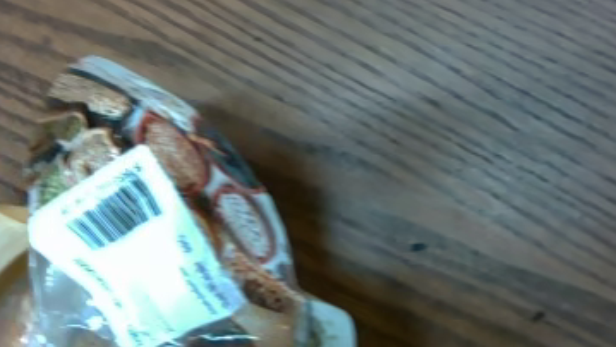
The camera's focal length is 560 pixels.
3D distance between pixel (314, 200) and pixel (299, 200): 0.2 in
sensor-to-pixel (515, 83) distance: 6.6 in
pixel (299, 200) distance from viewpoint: 7.0 in
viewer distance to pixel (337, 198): 6.9 in
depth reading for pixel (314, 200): 6.9 in
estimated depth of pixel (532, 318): 6.5 in
